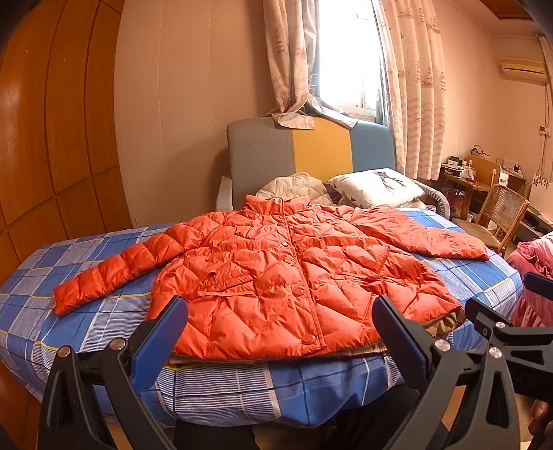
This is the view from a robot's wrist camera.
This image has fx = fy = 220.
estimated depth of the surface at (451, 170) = 144 cm.
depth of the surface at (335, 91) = 142 cm.
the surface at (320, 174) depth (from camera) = 128 cm.
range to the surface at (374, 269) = 39 cm.
